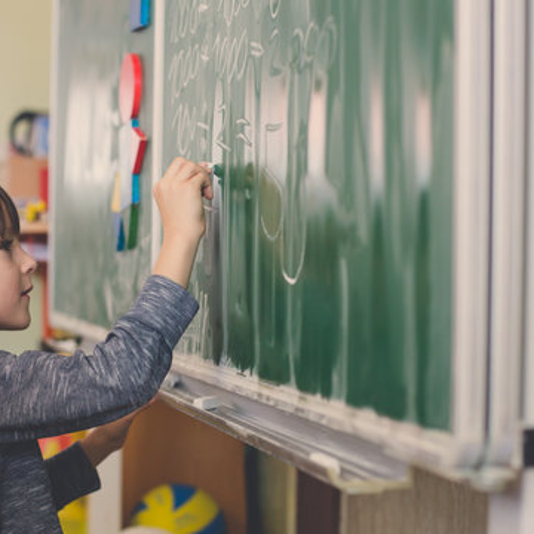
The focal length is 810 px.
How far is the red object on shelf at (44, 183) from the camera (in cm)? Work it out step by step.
Endpoints: (46, 166), (46, 206)
Actual size ~ 14.8 cm
Size in pixels = 206 - 166 = 40 px
Depth = focal length * actual size / size in pixels = 810 * 14.8 / 40 = 299.7 cm
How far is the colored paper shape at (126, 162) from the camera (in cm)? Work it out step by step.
Endpoints: (126, 124), (124, 209)
Actual size ~ 14.4 cm
Size in pixels = sqrt((126 - 124)**2 + (209 - 124)**2) = 85 px
Depth = focal length * actual size / size in pixels = 810 * 14.4 / 85 = 137.2 cm
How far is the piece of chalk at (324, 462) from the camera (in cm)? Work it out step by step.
Endpoints: (309, 454), (341, 471)
Actual size ~ 3.3 cm
Size in pixels = sqrt((341 - 309)**2 + (471 - 454)**2) = 36 px
Depth = focal length * actual size / size in pixels = 810 * 3.3 / 36 = 74.2 cm
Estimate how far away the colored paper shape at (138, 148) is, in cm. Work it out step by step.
Endpoints: (138, 127), (138, 173)
Actual size ~ 7.2 cm
Size in pixels = 173 - 127 = 46 px
Depth = focal length * actual size / size in pixels = 810 * 7.2 / 46 = 126.8 cm
